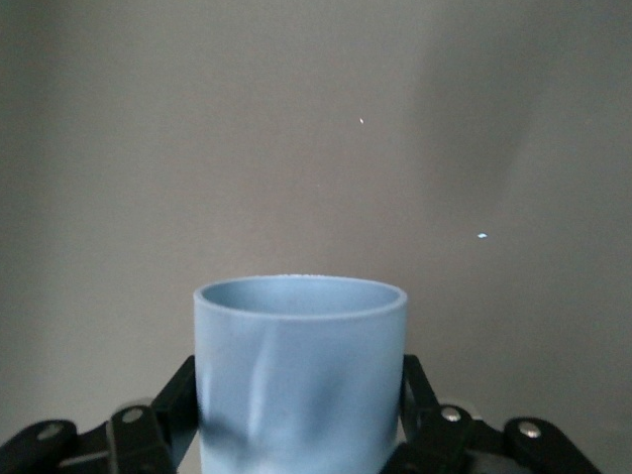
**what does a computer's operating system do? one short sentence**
it manages the computer's hardware and lets other programs run on it.

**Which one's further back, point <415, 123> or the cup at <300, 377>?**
It's point <415, 123>.

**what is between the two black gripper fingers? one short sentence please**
a light blue cup is between the two black gripper fingers.

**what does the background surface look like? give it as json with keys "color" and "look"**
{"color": "grayish brown", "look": "plain and mostly smooth, with soft shadows"}

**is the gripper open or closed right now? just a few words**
partly open, around something

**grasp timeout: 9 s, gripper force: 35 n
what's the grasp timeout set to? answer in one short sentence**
the grasp timeout is 9 s.

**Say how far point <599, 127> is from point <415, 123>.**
I get 16.0 centimetres.

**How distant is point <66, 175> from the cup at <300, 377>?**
It comes to 39.5 centimetres.

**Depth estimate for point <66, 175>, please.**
Close to 41.2 centimetres.

